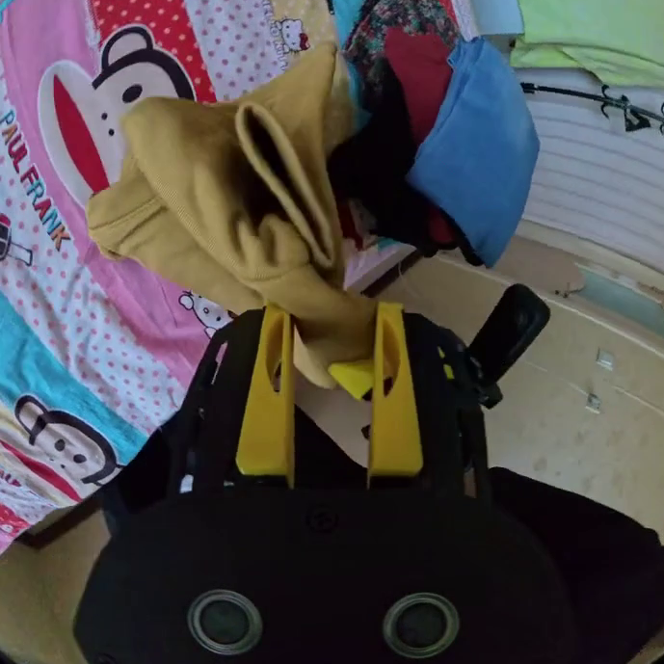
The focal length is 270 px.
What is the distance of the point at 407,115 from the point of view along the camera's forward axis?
29.7cm

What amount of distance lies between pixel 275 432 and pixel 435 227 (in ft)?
1.345

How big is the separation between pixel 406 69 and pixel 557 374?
3.570 ft

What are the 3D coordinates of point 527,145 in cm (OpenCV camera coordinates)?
(30.7, -28.3, 29.0)

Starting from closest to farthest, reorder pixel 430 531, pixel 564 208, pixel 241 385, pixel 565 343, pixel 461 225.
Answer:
pixel 430 531, pixel 241 385, pixel 461 225, pixel 565 343, pixel 564 208

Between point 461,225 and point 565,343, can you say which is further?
point 565,343

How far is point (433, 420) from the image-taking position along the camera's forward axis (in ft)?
0.243

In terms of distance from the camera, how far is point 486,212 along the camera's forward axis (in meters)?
0.315

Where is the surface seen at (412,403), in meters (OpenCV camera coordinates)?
(0.024, 0.022, 0.079)

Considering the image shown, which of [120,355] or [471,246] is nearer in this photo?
[120,355]

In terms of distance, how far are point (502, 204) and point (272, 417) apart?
41.3 centimetres

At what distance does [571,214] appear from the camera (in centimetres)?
133.3

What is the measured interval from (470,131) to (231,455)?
394 millimetres

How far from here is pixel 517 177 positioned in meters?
0.308

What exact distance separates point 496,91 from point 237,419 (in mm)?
462

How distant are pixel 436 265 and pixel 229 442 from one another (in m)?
1.764

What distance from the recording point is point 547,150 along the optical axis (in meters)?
1.189

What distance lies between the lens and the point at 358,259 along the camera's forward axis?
450 mm

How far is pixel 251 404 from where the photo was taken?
0.255 feet

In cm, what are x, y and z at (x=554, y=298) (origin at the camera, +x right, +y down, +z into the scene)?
(109.4, -14.1, 106.0)

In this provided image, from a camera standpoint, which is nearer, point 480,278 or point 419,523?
point 419,523

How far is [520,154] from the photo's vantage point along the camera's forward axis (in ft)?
0.954

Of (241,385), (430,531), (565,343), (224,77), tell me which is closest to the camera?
(430,531)
